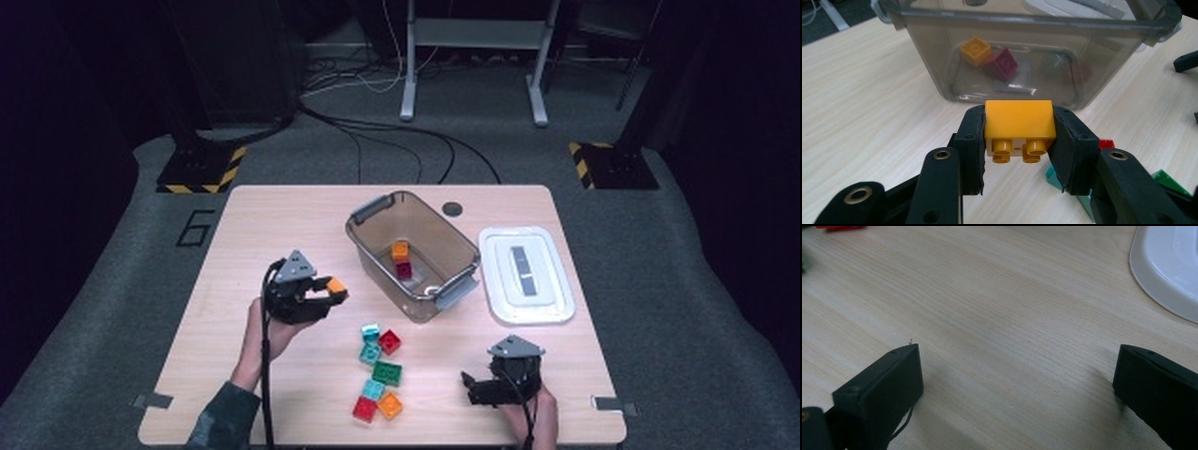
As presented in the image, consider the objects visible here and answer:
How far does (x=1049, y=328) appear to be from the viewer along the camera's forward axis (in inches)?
4.40

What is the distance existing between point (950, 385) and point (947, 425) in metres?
0.018

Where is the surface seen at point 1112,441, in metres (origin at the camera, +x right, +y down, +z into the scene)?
(0.048, 0.044, 0.086)

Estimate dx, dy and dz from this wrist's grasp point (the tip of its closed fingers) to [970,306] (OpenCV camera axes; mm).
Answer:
(-26, -25, 6)

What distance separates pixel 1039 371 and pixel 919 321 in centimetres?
7.1

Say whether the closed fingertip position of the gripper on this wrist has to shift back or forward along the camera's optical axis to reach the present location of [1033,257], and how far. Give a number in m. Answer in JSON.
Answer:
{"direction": "forward", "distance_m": 0.024}

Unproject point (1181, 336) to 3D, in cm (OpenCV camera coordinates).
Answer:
(9.9, -0.1, 10.9)

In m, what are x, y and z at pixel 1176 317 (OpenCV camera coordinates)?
(0.101, -0.012, 0.115)

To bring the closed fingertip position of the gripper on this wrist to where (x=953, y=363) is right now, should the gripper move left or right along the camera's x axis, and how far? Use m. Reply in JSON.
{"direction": "left", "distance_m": 0.032}

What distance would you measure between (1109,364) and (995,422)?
0.064 m

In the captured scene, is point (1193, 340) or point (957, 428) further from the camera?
point (1193, 340)

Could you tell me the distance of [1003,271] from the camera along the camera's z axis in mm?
131

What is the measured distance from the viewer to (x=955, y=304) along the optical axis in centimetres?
11.9

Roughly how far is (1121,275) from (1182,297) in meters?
0.034

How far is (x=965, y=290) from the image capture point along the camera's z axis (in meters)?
0.124

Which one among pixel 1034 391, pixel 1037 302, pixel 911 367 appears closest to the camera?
pixel 911 367

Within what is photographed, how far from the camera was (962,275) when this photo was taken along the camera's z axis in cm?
12.9

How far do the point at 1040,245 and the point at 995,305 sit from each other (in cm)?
6.0

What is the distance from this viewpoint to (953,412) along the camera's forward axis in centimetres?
9.1

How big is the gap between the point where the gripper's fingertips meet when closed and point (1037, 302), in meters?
0.032

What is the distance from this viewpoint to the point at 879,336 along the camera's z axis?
109 mm

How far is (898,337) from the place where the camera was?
0.357 feet

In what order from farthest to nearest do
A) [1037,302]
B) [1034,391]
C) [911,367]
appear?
[1037,302], [1034,391], [911,367]

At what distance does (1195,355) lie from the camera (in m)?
0.104

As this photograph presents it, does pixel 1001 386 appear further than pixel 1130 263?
No

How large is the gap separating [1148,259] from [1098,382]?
82 mm

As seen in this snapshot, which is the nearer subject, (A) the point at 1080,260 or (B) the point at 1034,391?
(B) the point at 1034,391
